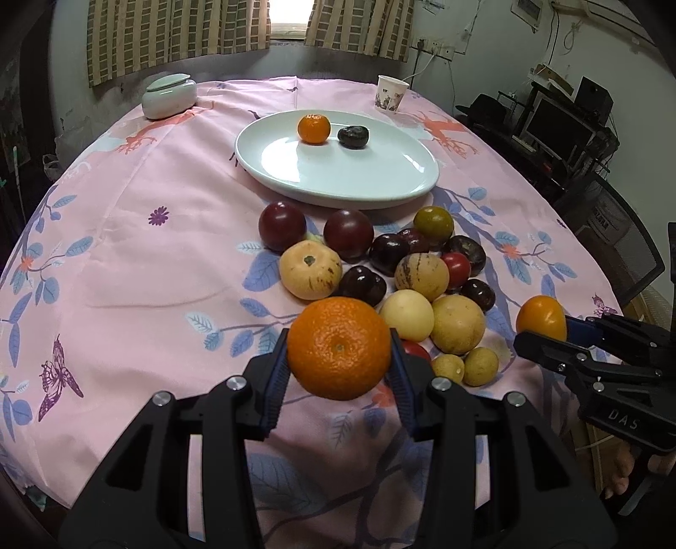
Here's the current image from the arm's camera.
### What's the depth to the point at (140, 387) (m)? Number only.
0.117

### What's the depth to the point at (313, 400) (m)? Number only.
0.140

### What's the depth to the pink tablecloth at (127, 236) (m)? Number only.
0.198

